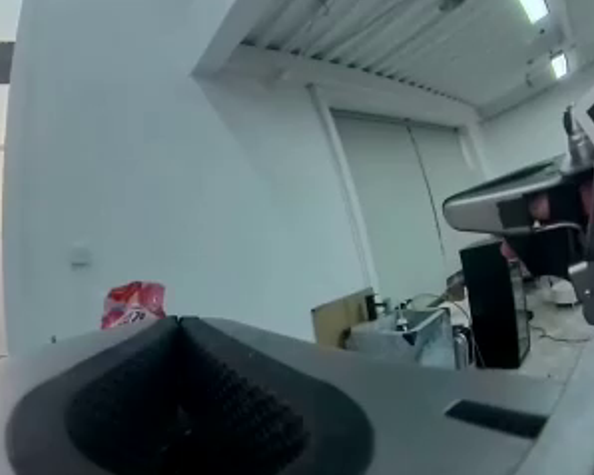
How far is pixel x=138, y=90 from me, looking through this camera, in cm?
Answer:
152.7cm
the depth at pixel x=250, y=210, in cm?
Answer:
194.2cm
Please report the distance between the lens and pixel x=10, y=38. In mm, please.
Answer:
1166mm
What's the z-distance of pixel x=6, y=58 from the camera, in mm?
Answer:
1147mm
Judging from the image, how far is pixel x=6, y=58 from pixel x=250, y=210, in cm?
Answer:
203.9cm
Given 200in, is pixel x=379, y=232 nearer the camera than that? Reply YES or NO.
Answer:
YES
